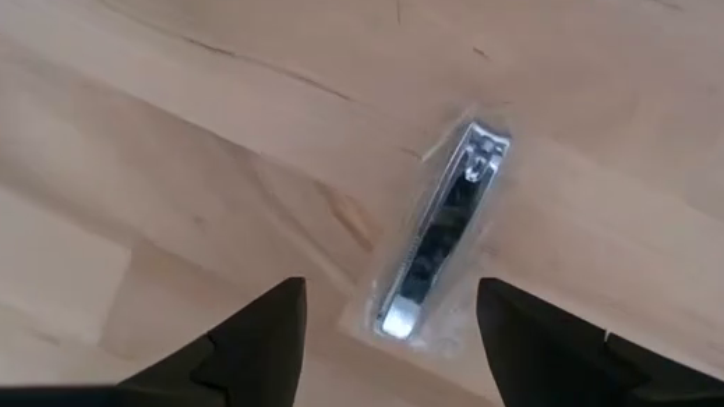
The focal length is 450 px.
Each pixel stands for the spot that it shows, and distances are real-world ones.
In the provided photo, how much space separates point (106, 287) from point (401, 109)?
0.124 m

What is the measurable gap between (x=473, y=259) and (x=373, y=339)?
0.045 m

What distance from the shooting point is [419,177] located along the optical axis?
15.4 cm

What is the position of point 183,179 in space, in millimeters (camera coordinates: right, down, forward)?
(-63, -8, 158)

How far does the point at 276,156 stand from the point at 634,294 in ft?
0.431

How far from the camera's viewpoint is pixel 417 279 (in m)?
0.155

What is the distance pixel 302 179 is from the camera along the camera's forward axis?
156 millimetres

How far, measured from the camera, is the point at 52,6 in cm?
15.5

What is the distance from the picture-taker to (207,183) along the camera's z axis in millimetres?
157

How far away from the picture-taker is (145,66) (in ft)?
0.509

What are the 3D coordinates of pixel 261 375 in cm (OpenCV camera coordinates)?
(-1.6, 2.8, 7.1)

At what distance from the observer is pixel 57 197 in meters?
0.160

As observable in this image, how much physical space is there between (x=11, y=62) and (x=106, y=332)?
102mm

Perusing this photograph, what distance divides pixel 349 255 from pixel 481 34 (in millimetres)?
86

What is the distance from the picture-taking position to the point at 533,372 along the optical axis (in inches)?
3.11

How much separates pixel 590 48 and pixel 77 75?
174mm

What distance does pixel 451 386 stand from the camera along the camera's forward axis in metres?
0.159

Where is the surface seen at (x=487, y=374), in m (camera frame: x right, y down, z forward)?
(0.044, 0.061, 0.158)
